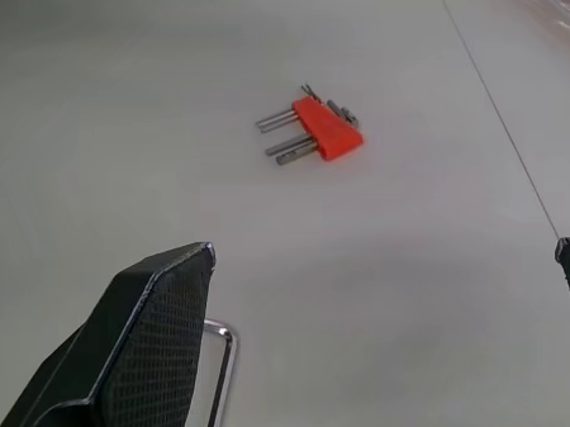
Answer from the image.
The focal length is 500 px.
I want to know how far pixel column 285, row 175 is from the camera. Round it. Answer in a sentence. That's 0.31 meters.
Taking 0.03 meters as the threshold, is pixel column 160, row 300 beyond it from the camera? yes
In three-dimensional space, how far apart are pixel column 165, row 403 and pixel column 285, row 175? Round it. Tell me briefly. 0.24 meters or so.
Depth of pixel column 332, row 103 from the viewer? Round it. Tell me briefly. About 0.35 meters from the camera.
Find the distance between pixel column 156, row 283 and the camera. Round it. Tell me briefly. Somewhere near 0.08 meters.
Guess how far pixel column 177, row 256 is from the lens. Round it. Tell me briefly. 0.09 meters, roughly.
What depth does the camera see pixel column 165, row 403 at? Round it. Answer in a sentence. That's 0.07 meters.
